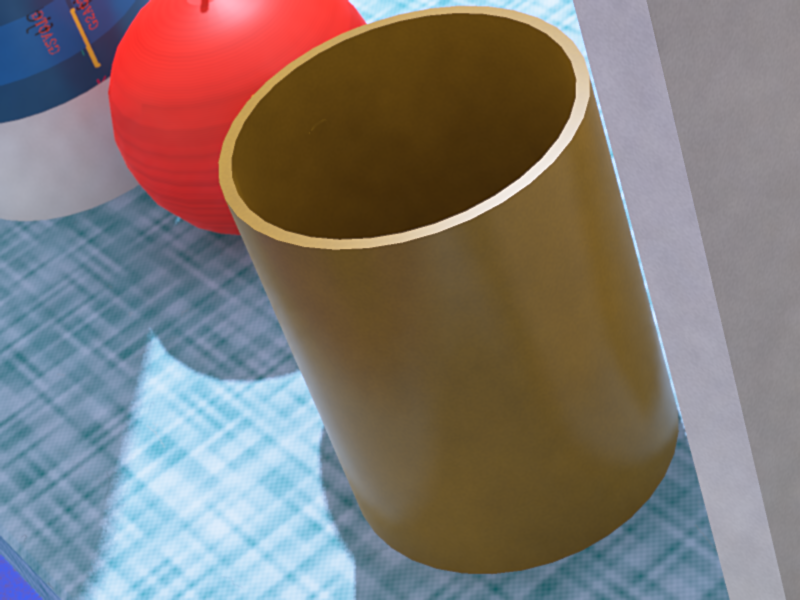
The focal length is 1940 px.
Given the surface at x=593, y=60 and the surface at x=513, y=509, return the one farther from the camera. The surface at x=513, y=509.
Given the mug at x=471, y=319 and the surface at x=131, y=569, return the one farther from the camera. The surface at x=131, y=569.
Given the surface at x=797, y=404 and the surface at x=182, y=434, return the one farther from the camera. The surface at x=182, y=434.
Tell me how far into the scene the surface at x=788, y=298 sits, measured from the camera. Approximately 0.373 m.
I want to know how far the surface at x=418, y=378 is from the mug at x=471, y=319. I get 0.020 m.
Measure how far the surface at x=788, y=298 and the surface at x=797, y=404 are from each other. Roughly 0.027 m in a straight line.
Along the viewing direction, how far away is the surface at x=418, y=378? Somewhere near 0.425 m.
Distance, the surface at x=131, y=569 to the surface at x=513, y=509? ~0.111 m
